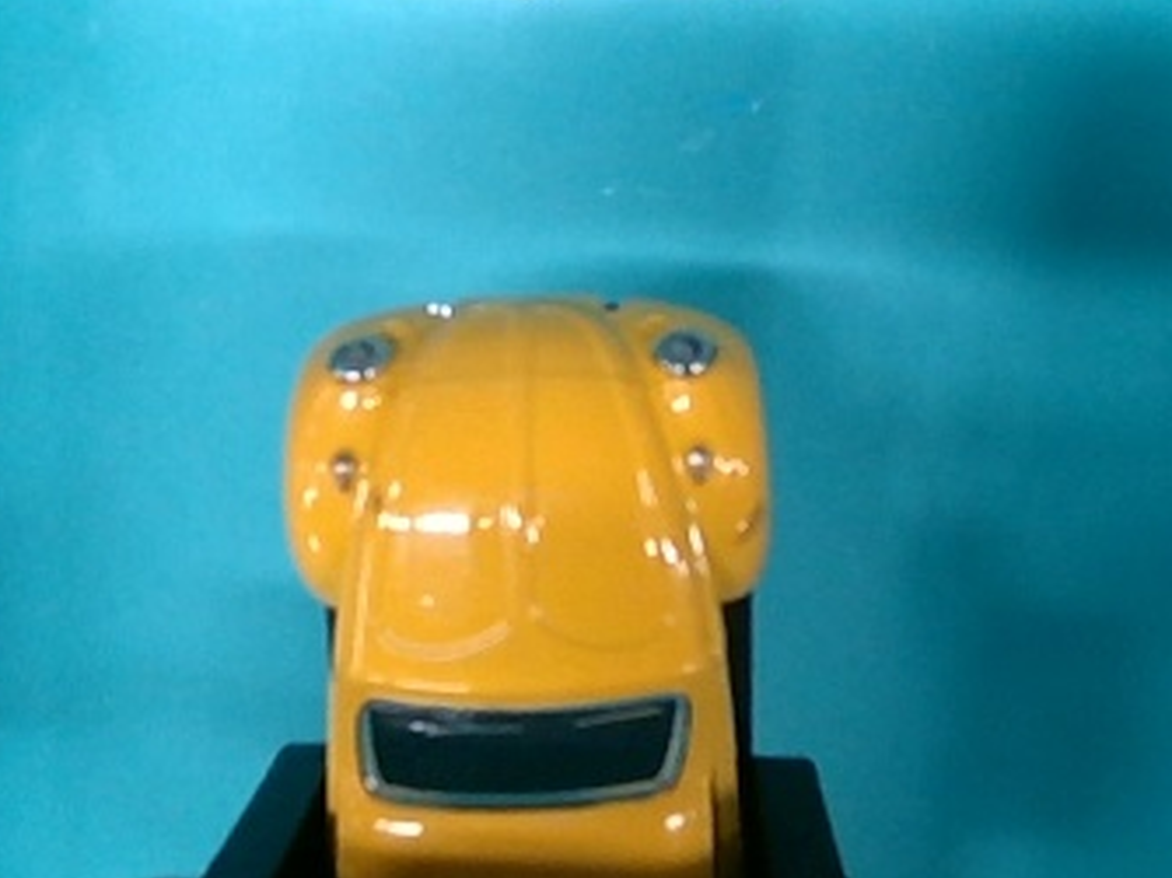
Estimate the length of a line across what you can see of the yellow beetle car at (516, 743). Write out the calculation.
Actual span ≈ 3.9 cm
Edges: (332, 745), (748, 742)
Apparent span = √((748 − 332)² + (745 − 742)²) = 416 px
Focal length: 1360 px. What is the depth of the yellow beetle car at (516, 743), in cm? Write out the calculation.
Distance = focal length × actual span / apparent span = 1360 × 3.9 / 416 = 12.8 cm
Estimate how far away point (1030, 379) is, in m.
0.195
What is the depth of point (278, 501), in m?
0.207
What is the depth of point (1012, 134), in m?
0.187
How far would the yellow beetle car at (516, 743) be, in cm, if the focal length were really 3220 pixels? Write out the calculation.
Distance = focal length × actual span / apparent span = 3220 × 3.9 / 416 = 30.2 cm
